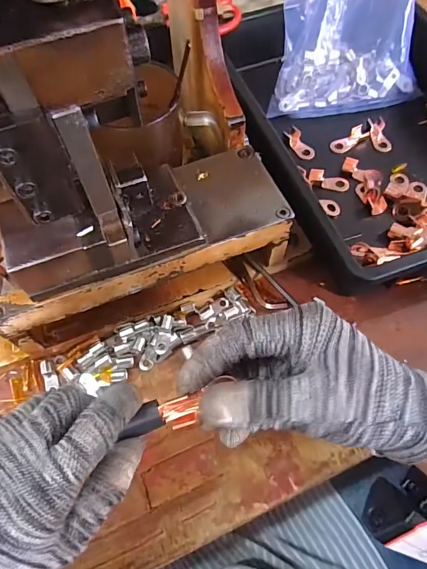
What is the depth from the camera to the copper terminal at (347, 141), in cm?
44.3
